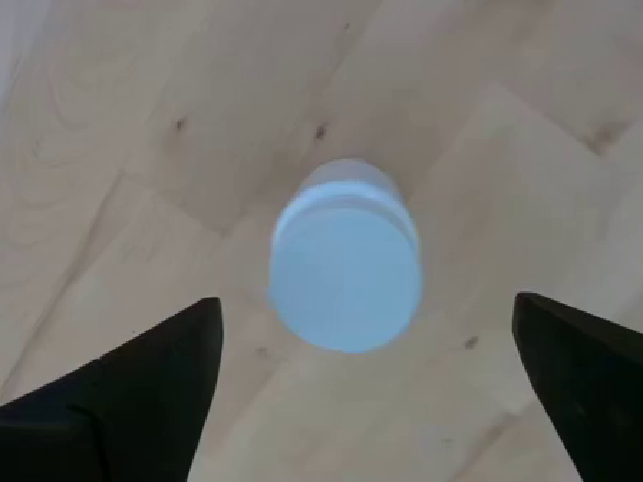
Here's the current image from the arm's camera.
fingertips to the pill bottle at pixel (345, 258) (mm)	14
